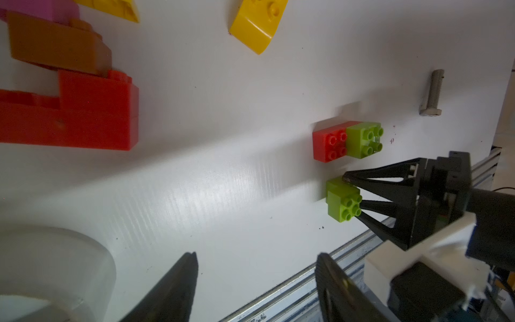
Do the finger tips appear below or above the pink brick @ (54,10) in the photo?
Below.
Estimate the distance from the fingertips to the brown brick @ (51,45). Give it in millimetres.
146
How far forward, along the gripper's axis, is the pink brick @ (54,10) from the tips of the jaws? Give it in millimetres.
49
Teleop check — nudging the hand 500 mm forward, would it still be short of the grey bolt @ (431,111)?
No.
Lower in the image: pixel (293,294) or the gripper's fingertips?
Pixel (293,294).
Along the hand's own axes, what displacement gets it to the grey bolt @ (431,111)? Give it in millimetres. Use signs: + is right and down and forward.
269, -28, 215
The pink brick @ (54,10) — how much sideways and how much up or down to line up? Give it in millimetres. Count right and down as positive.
-100, -110
